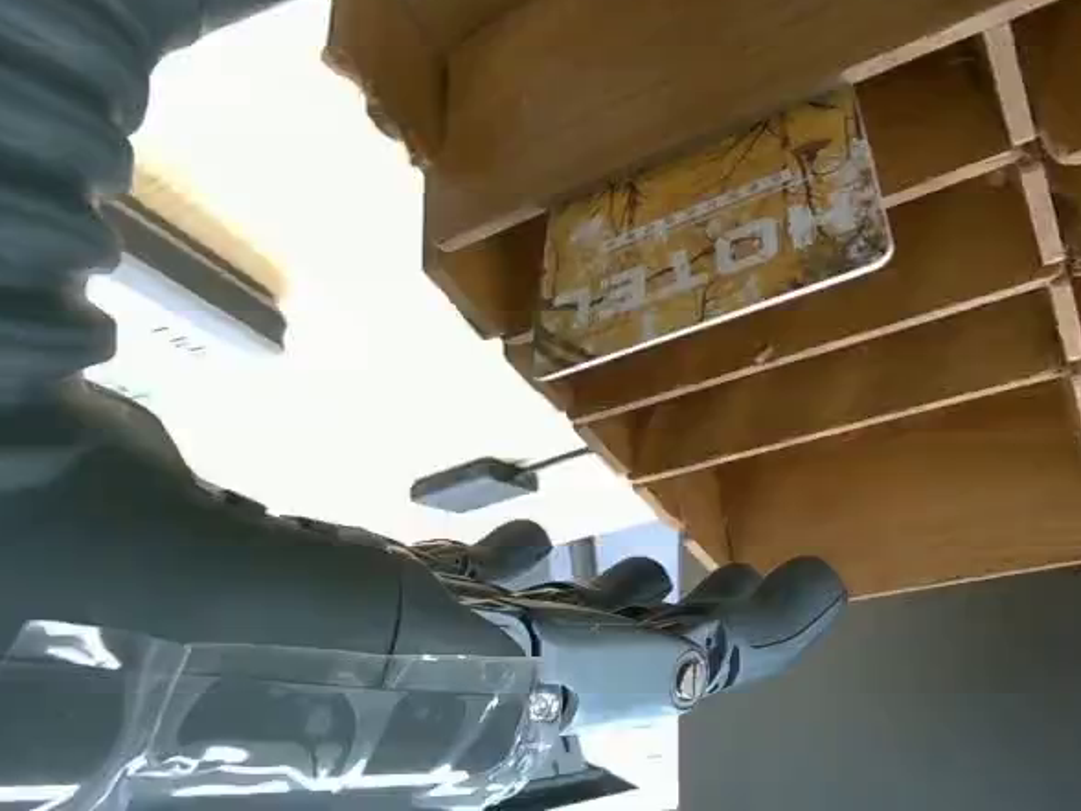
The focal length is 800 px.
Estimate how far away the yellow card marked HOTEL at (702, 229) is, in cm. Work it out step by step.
Real size ≈ 5.4 cm
Opposite edges: (539, 285), (873, 171)
Size in pixels = √((873 − 539)² + (285 − 171)²) = 353 px
Depth = focal length × real size / size in pixels = 800 × 5.4 / 353 = 12.2 cm
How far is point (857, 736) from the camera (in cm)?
28.0
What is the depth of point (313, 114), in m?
0.226
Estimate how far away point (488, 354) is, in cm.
37.0
